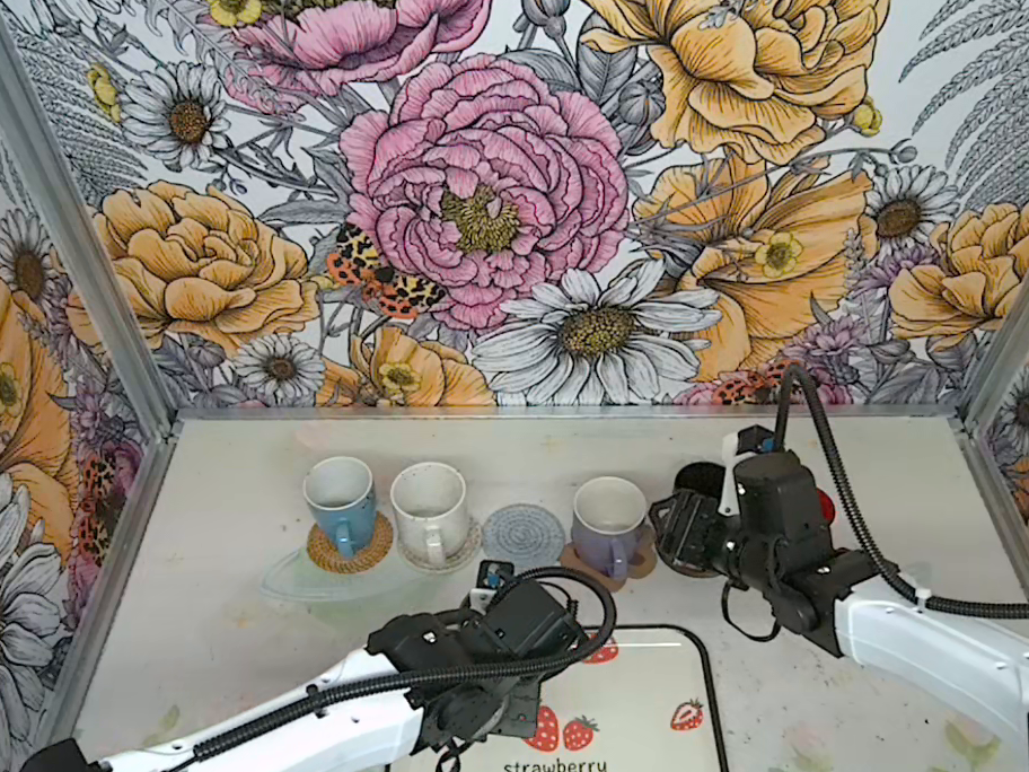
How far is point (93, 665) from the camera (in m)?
0.990
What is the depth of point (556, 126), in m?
0.969
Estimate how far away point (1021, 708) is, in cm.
50.6
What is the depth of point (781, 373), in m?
1.256
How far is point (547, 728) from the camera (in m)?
0.930
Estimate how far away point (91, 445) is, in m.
1.106
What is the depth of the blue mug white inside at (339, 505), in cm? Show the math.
Endpoints: (339, 455), (339, 555)
Actual size: about 12.5 cm
Apparent size = 555 - 455 = 100 px
Focal length: about 860 px
Distance from the camera = focal length * actual size / apparent size = 860 * 12.5 / 100 = 107.5 cm
